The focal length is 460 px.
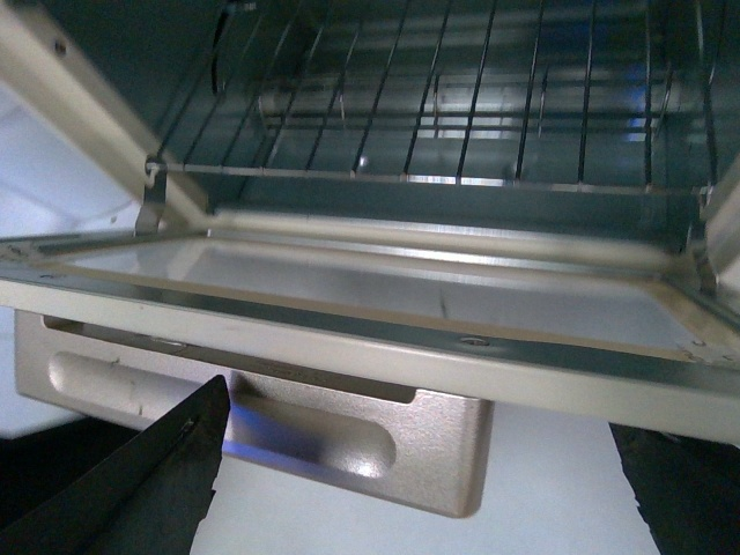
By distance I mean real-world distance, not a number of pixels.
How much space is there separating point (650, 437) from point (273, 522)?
22.1cm

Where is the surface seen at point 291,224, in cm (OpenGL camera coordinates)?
(-4.6, 3.4, -27.0)

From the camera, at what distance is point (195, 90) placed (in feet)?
0.908

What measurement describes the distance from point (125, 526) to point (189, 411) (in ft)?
0.073

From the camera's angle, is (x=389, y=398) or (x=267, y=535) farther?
(x=267, y=535)

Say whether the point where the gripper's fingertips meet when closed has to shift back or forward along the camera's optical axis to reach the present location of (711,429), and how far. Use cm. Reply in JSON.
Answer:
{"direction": "back", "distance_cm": 2.6}

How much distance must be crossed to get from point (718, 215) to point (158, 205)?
0.278 m

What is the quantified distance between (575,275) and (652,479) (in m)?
0.149

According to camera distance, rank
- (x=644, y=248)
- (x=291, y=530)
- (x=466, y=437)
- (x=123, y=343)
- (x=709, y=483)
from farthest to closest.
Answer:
(x=291, y=530), (x=644, y=248), (x=123, y=343), (x=466, y=437), (x=709, y=483)

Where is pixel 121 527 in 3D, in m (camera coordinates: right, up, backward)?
(-0.035, -0.035, -0.065)

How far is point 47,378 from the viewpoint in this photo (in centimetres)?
13.3

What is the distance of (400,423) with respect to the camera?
0.099 m

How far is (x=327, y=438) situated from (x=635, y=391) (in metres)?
0.062

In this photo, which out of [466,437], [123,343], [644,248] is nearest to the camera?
[466,437]

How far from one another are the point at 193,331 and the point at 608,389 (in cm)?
8.3

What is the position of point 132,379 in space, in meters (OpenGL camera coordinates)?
(-0.064, -0.026, -0.122)

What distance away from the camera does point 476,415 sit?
0.095 m

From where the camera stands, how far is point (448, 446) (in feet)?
0.315

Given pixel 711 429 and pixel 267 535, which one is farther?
pixel 267 535

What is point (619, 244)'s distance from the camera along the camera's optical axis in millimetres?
215

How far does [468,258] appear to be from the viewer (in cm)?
23.8

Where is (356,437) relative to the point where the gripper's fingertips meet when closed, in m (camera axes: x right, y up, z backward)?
(-0.011, -0.012, -0.001)

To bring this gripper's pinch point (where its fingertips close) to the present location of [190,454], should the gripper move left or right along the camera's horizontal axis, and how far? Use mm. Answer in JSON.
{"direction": "left", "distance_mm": 40}

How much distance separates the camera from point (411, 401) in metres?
0.099

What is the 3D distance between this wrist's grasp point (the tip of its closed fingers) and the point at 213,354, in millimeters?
48

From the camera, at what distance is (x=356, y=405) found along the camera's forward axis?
10.1 centimetres

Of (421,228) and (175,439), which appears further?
(421,228)
